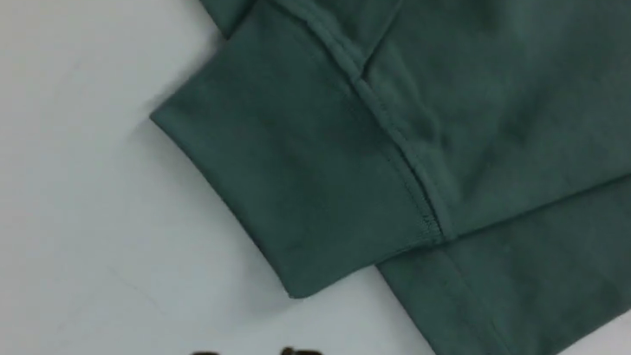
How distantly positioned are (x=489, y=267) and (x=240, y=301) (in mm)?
83

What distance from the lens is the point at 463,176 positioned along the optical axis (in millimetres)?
258

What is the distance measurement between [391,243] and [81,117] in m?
0.11

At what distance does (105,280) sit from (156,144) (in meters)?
0.05

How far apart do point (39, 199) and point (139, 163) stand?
0.04 m

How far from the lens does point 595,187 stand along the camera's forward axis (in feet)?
0.85

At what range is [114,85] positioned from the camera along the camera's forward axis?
0.830 feet

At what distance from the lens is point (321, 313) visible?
26.5 centimetres

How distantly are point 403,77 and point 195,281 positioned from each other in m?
0.10

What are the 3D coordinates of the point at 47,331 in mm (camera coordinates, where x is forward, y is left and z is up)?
(264, 93, -54)

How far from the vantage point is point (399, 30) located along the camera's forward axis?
0.826ft

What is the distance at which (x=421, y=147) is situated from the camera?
25.7cm

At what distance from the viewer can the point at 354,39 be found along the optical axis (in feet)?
0.82

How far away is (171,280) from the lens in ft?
0.86

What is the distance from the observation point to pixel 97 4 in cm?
25.0

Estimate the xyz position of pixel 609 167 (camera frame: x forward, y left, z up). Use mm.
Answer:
(259, -92, 3)

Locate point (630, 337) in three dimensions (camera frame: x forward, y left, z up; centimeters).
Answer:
(26.8, -10.3, -5.3)

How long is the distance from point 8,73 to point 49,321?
8.6 cm
